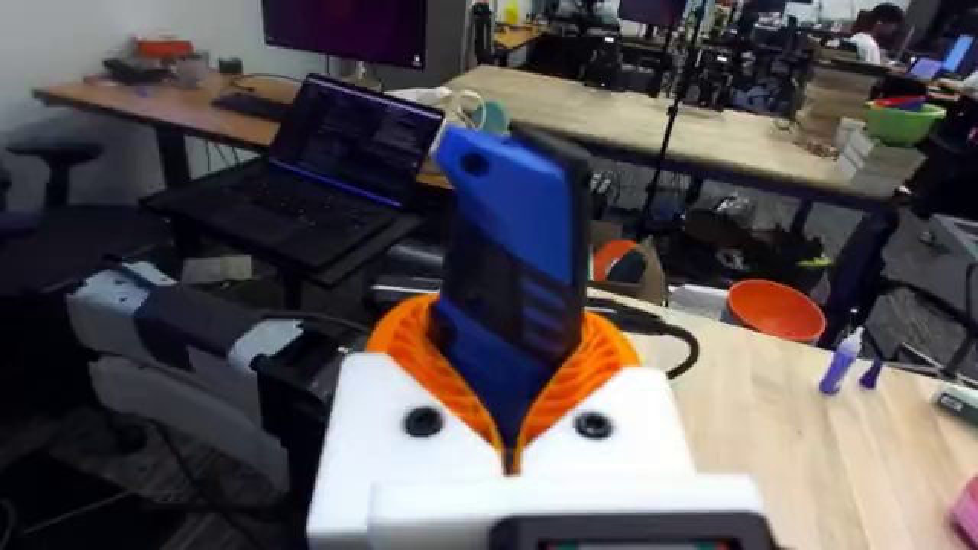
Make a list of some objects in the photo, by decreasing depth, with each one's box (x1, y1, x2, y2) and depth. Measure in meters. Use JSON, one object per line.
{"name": "green bowl", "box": [866, 102, 946, 147], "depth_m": 1.750}
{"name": "black keyboard", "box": [212, 92, 290, 122], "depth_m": 1.706}
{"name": "computer monitor", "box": [263, 0, 428, 70], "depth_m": 1.657}
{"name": "cardboard box", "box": [588, 222, 668, 306], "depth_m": 1.010}
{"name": "black laptop", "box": [174, 75, 443, 267], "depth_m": 0.987}
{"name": "orange bowl", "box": [727, 280, 825, 344], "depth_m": 0.954}
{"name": "black keyboard", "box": [231, 174, 396, 234], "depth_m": 0.939}

